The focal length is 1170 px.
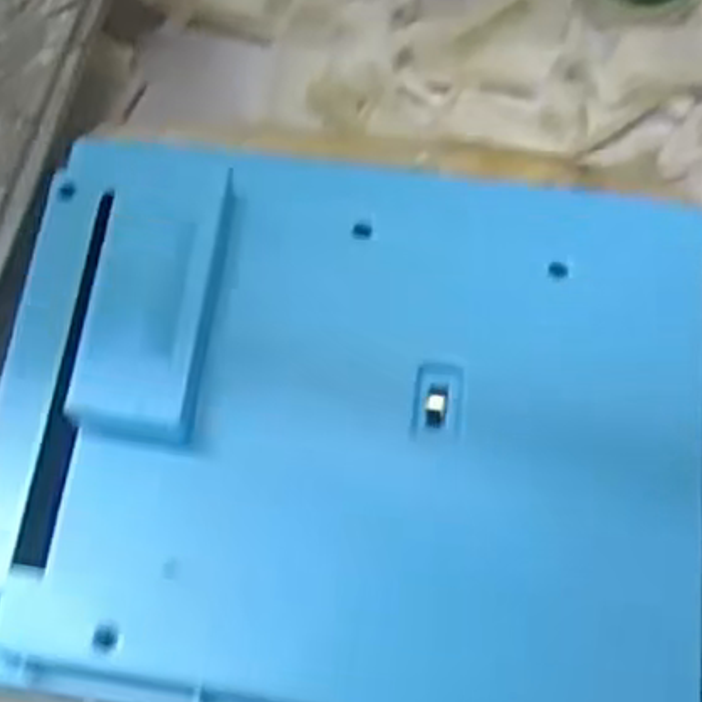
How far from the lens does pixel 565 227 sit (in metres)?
0.273

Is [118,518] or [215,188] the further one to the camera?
[215,188]

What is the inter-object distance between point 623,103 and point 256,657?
0.194 m

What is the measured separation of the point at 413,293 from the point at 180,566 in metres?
0.077

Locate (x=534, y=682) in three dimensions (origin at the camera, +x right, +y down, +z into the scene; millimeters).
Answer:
(35, 64, 234)

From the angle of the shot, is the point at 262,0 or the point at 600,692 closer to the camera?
the point at 600,692

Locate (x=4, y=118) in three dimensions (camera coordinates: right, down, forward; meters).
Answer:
(-0.100, -0.067, 0.329)

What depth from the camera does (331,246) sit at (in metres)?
0.263

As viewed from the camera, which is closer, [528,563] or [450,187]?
[528,563]

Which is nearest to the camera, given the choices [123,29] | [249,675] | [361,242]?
[249,675]

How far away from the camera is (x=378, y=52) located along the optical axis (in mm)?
345

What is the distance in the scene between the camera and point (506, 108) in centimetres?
34.3

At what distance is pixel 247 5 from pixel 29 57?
66mm

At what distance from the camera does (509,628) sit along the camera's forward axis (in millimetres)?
237

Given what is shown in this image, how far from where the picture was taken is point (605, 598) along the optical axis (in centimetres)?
23.8

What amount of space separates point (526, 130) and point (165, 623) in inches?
7.13

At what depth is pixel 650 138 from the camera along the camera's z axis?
346 mm

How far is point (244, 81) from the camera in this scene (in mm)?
354

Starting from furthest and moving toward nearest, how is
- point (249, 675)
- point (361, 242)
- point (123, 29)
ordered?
point (123, 29)
point (361, 242)
point (249, 675)

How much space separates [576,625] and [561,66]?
16.6 cm

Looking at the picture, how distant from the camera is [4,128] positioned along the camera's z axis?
32.8 cm

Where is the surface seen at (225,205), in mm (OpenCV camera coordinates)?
(-29, -33, 265)

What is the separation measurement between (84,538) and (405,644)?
0.068 metres
